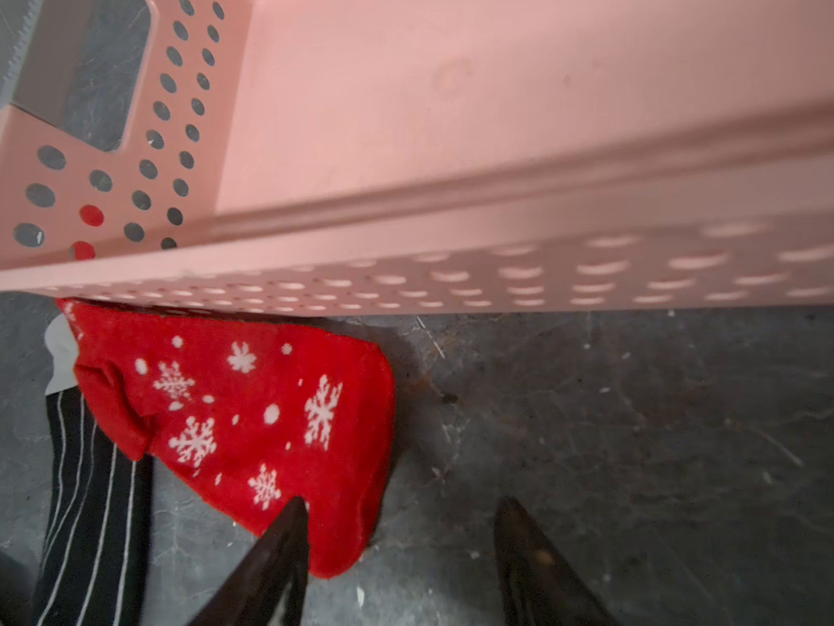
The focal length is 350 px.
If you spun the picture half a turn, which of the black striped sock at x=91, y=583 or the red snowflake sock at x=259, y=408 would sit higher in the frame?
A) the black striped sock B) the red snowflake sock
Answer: A
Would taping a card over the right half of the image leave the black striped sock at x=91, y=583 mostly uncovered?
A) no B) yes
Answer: B
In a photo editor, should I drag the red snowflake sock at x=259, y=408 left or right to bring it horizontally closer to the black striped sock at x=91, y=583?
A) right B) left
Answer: B
